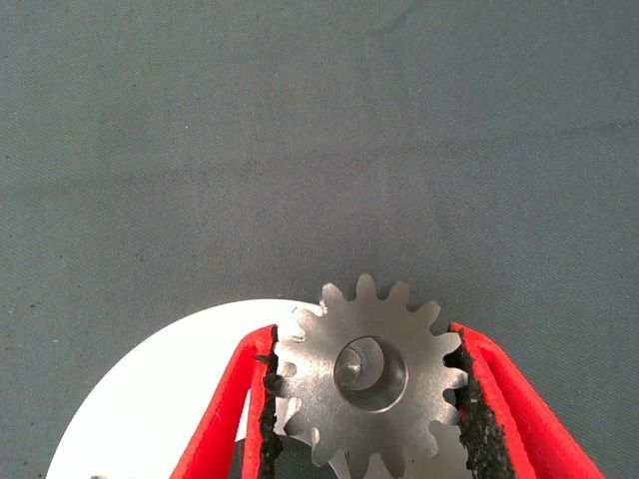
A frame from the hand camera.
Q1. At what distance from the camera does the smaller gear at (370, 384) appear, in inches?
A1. It's roughly 3.4 in from the lens.

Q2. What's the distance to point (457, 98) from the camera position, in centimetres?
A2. Approximately 16.5 cm.

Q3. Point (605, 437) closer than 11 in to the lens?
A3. Yep

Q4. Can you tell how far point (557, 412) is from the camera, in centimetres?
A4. About 14.5 cm from the camera.

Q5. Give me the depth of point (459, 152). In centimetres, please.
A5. Close to 16.0 cm.

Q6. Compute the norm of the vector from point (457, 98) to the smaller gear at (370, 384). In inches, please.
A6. Around 5.1 in.

